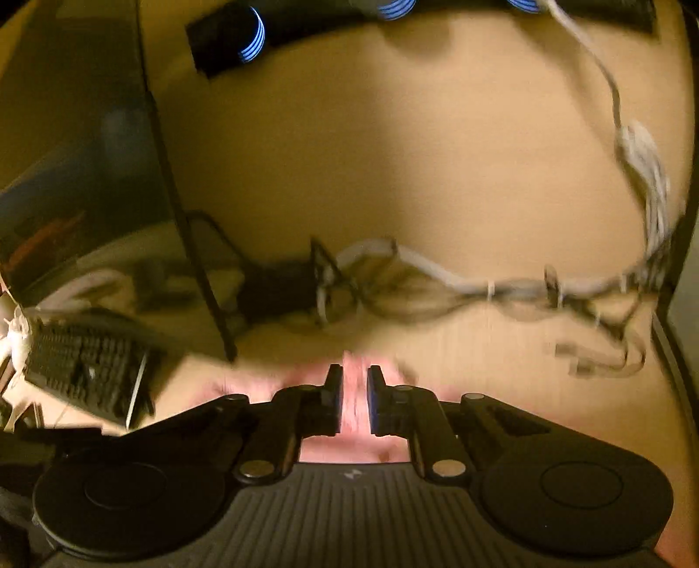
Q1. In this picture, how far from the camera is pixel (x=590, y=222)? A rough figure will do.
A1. 0.28 m

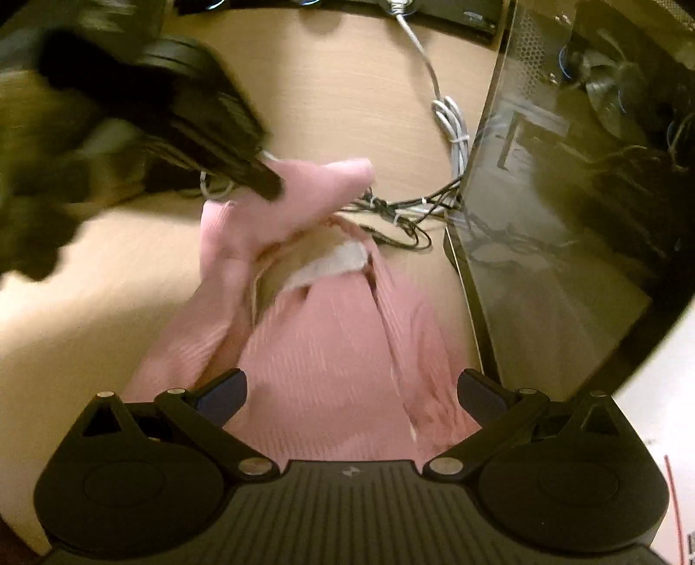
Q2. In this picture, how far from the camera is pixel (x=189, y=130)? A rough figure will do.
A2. 0.13 m

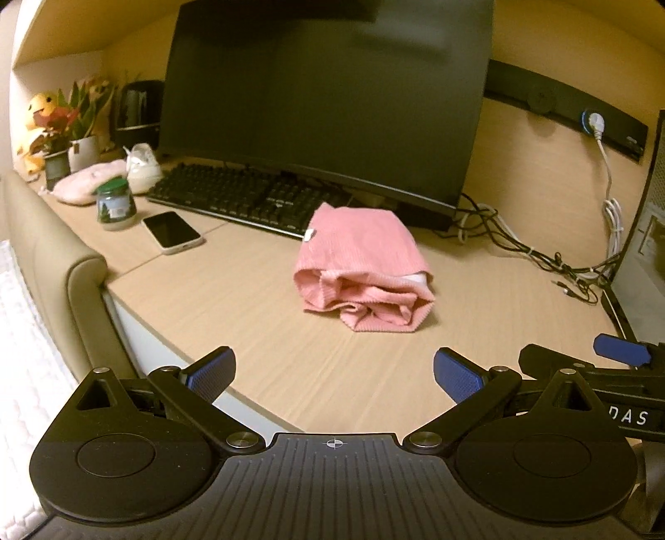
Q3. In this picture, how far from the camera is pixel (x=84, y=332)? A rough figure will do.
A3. 0.33 m

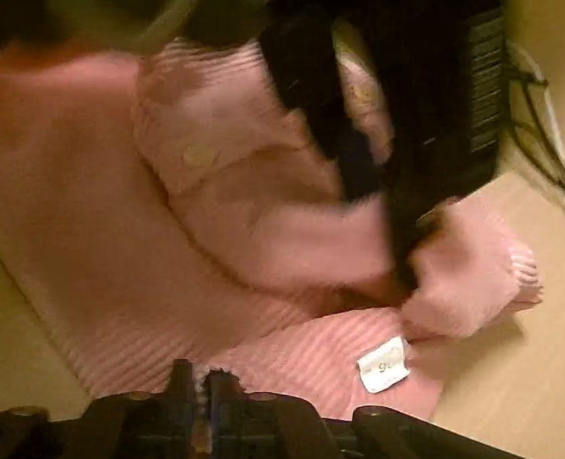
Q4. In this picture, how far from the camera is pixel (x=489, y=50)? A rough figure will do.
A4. 0.11 m

